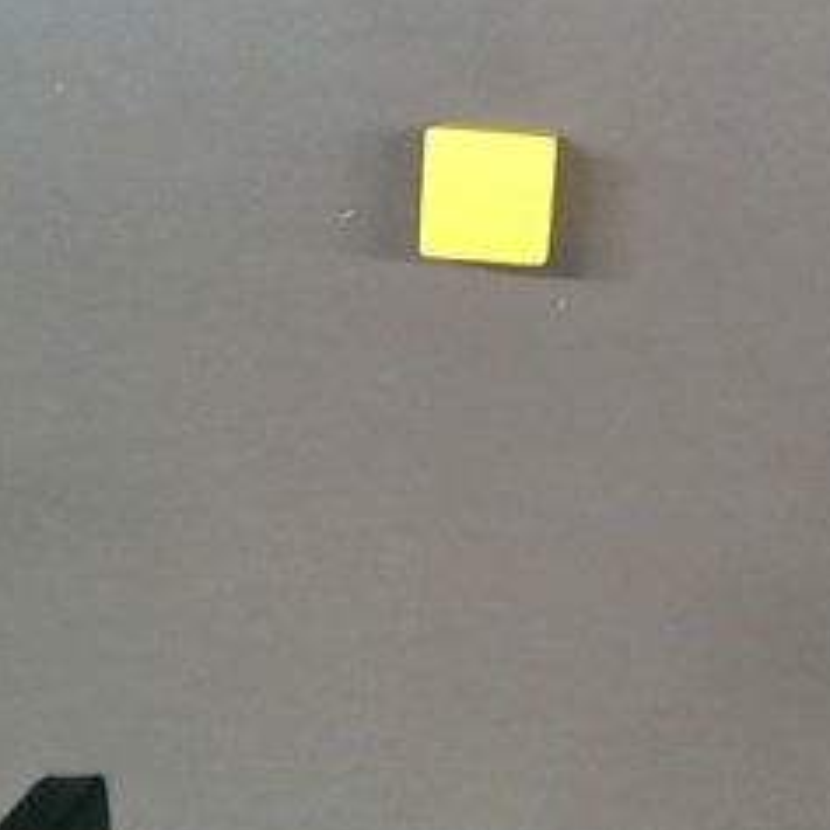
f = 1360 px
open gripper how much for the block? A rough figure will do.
About 51 mm.
